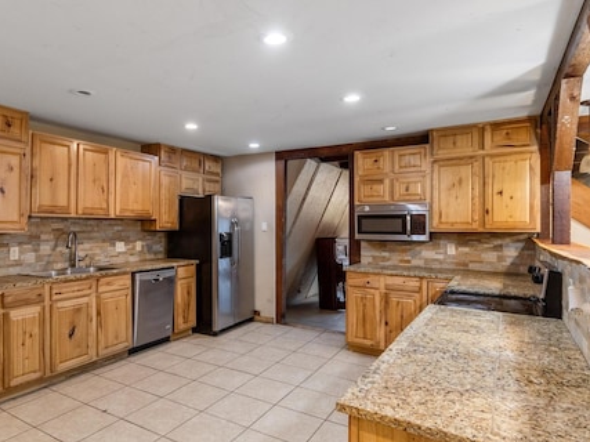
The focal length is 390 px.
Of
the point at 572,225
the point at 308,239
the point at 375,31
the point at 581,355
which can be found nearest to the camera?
the point at 581,355

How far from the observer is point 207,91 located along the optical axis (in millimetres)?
2816

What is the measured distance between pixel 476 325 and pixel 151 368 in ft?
9.06

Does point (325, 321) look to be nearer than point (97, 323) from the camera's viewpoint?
No

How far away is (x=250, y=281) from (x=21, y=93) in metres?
3.46

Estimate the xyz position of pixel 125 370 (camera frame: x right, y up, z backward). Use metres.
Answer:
(-1.56, -1.37, -3.40)

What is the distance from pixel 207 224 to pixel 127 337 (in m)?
1.57

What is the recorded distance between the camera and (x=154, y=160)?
171 inches

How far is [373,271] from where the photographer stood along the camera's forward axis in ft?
13.6

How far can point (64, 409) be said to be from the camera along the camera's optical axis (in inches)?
104

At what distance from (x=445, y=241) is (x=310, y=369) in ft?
6.62

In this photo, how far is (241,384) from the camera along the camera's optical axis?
3245 millimetres

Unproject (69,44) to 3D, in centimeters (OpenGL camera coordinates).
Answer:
(-122, 95, -196)

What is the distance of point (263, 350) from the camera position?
13.7 ft

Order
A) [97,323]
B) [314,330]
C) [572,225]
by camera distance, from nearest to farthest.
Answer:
1. [97,323]
2. [572,225]
3. [314,330]

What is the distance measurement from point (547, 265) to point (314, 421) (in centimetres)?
191

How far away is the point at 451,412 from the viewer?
1.13m

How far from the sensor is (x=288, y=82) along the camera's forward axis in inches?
106

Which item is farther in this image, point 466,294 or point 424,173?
point 424,173

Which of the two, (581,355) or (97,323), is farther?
(97,323)

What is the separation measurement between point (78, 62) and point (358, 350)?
3.64 m

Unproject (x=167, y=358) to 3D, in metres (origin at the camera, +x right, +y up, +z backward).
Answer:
(-1.28, -1.37, -3.78)

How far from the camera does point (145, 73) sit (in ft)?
7.94
